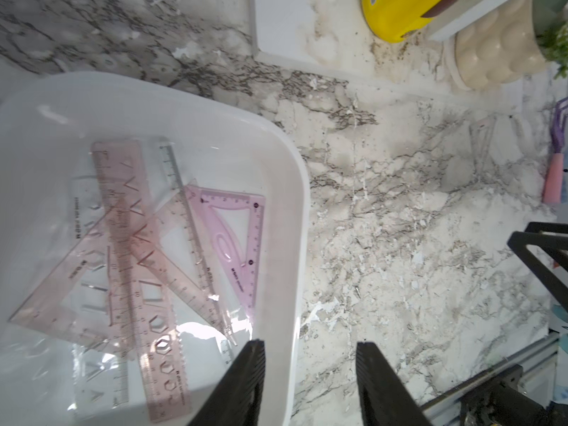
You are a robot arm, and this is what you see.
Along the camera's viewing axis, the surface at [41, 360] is 18 cm out.
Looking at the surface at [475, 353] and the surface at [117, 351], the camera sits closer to the surface at [117, 351].
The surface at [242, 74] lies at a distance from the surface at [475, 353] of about 54 cm.
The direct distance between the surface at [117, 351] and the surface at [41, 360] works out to 4 cm.
